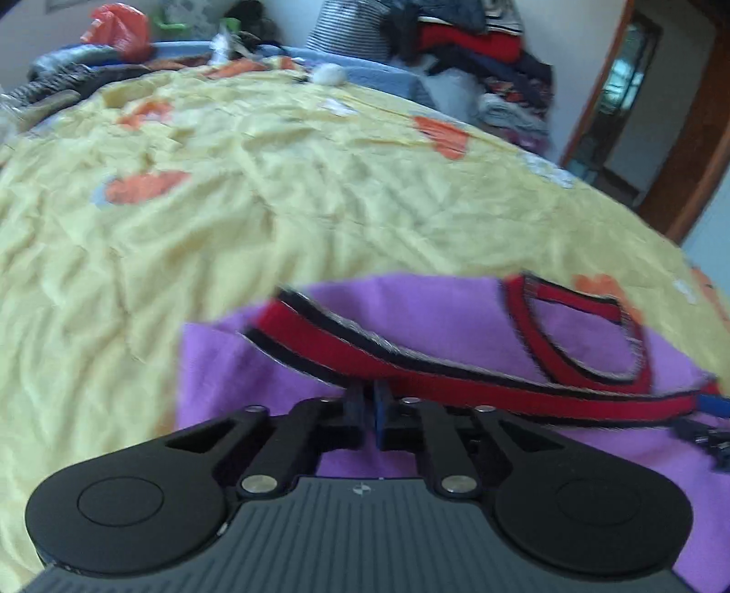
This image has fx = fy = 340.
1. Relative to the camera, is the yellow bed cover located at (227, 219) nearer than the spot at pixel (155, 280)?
No
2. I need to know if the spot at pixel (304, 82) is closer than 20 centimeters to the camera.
No
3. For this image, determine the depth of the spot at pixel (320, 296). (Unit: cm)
About 18.7 centimeters from the camera.
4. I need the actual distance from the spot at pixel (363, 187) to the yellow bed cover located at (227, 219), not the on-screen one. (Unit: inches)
roughly 4.9 inches
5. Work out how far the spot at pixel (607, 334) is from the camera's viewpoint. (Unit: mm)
I'd estimate 223 millimeters.
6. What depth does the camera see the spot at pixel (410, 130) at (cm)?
41.8 centimeters or so.
